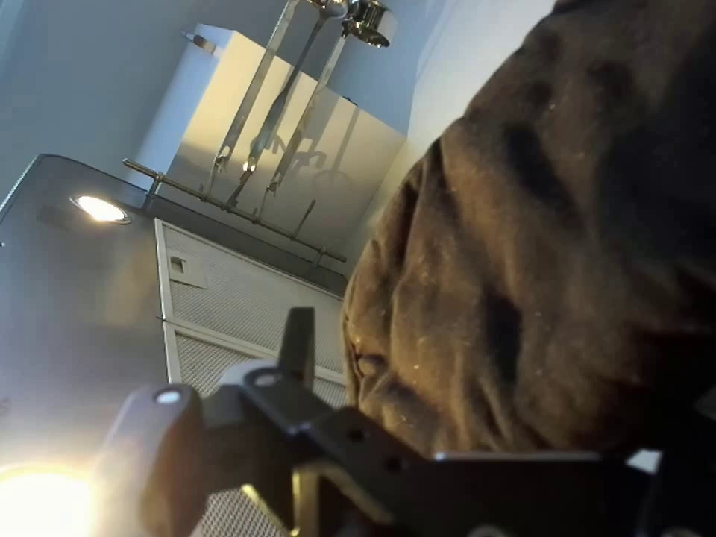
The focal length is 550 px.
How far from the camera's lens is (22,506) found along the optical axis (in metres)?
0.24

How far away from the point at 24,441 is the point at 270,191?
597 millimetres

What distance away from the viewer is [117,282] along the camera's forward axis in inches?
18.79

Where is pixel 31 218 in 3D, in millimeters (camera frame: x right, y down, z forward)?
(-299, -46, 498)

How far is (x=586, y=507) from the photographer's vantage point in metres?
0.08

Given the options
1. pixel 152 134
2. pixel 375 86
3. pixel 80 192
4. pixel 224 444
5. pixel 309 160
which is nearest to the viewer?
pixel 224 444

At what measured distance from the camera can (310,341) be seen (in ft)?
0.45

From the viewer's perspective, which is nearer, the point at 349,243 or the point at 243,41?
the point at 243,41

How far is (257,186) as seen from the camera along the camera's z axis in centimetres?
81.7

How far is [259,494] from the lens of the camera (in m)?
0.11

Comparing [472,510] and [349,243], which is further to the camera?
[349,243]

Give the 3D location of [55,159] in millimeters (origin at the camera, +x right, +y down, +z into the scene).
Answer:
(-375, -135, 674)

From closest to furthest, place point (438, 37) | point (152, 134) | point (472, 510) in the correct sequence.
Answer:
1. point (472, 510)
2. point (438, 37)
3. point (152, 134)

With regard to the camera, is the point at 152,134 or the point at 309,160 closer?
the point at 309,160

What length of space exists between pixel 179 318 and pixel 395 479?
42.0 cm

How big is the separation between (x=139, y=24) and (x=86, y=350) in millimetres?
1119

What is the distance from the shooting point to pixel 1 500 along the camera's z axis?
23.4 cm

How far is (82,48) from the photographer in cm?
122.5

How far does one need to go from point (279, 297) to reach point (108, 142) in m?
0.91

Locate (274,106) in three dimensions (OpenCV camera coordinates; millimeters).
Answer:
(-121, -234, 790)

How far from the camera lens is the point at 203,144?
79.4 centimetres

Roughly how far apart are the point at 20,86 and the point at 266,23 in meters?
0.58

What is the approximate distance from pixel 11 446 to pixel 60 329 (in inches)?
4.76
